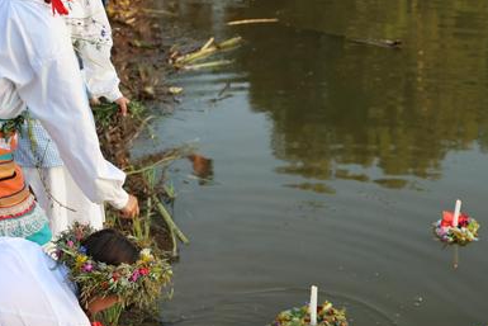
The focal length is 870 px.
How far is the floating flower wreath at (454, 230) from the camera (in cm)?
628.9
